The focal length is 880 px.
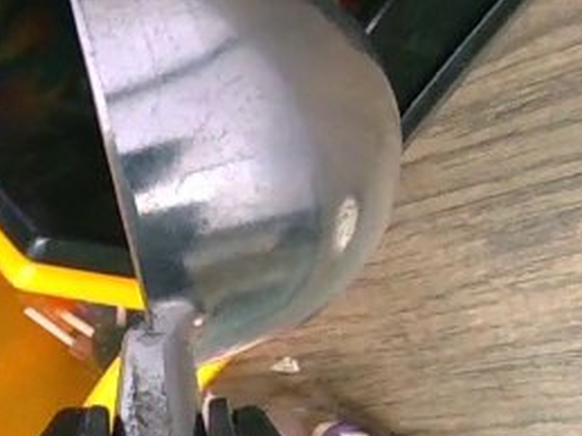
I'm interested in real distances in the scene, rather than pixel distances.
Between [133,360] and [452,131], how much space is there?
135 mm

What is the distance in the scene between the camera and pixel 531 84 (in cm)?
19.6

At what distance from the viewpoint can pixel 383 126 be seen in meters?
0.11

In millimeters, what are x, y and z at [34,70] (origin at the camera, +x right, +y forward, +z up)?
(-63, 210, 36)

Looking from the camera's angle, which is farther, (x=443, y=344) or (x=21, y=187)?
(x=443, y=344)

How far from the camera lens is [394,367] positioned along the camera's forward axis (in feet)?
0.81

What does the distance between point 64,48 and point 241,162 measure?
0.14 metres

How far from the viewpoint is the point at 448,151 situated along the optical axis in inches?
8.37

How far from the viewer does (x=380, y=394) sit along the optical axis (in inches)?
9.95

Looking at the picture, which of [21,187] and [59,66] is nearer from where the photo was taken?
[21,187]

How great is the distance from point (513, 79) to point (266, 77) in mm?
110

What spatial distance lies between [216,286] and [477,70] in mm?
117

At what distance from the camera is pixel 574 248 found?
8.13 inches

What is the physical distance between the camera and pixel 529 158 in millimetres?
203

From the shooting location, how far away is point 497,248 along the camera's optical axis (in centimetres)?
21.6

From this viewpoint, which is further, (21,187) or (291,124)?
(21,187)

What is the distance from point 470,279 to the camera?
0.22 meters

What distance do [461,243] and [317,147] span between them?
0.12 m

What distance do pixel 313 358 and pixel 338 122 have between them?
6.44 inches

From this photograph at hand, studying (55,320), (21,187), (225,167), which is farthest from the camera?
(55,320)

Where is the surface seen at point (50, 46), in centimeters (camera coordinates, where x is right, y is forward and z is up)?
(-6.2, 21.8, 4.4)

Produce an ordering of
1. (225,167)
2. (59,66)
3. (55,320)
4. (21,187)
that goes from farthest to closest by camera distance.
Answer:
(55,320) → (59,66) → (21,187) → (225,167)

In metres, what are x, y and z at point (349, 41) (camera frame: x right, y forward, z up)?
(0.007, 0.110, 0.022)
